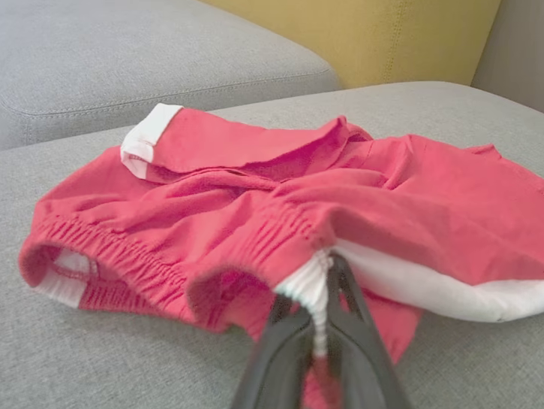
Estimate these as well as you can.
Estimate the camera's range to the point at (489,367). about 16.3 cm
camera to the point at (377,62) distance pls about 69.3 cm
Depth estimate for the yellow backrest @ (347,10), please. about 70.8 cm
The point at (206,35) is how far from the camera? about 68.0 cm
